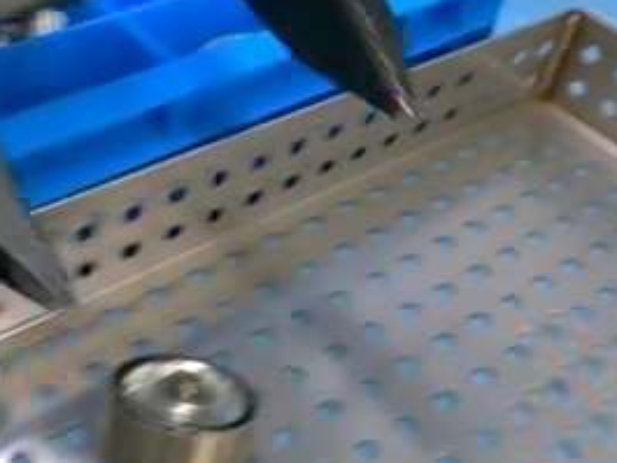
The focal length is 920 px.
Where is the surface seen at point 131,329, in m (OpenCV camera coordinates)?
(-0.050, 0.028, 0.256)

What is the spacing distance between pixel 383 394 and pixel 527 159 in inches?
5.19

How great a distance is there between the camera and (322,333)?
10.55 inches

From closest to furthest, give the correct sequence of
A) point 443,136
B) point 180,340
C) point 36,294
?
point 36,294
point 180,340
point 443,136

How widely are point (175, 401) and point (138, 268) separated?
0.068 m

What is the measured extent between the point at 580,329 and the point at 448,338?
0.043 m

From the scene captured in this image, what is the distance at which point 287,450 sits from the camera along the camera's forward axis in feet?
0.776

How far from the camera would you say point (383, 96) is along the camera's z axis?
183 millimetres

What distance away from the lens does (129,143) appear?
0.802 feet

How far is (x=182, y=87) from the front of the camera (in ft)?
0.799

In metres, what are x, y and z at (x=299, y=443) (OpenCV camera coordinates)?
(-0.003, 0.056, 0.239)

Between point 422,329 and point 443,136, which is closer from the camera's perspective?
point 422,329

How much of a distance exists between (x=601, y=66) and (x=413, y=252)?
114 mm

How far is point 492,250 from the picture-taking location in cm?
30.7

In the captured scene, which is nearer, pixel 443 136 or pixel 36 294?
pixel 36 294

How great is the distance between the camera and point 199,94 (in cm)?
24.6

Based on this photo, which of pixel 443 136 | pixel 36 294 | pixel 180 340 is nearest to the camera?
pixel 36 294

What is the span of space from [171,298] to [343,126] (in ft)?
0.261

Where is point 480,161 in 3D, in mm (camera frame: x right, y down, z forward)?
(61, -25, 341)

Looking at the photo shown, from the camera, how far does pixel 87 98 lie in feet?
0.766

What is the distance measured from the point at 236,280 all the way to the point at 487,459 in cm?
8.8

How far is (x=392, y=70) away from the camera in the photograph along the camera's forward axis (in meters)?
0.181
